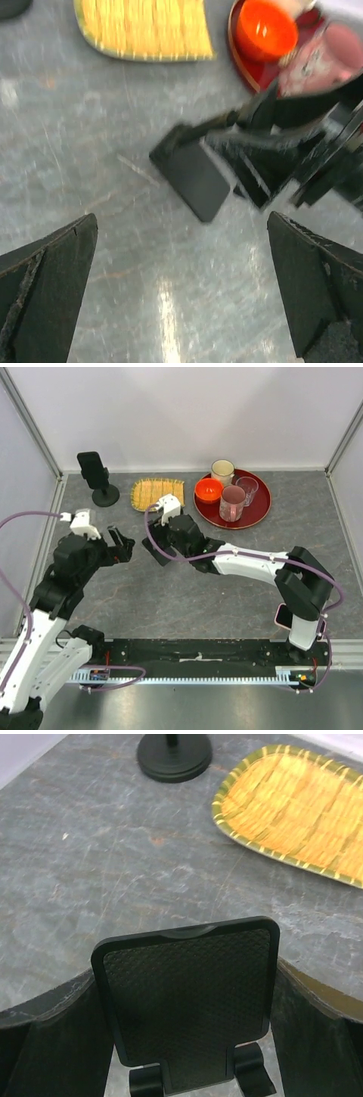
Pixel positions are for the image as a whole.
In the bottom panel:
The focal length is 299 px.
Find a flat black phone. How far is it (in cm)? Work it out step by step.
Position in the image: (188, 993)
Edges: (107, 1021), (273, 997)
Span in the image = √((273 − 107)² + (1021 − 997)²) = 168 px
Physical span ≈ 6.8 cm
Distance = focal length × physical span / span in the image = 299 × 6.8 / 168 = 12.1 cm
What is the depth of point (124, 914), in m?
0.343
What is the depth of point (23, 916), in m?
0.351
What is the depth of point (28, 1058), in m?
0.064
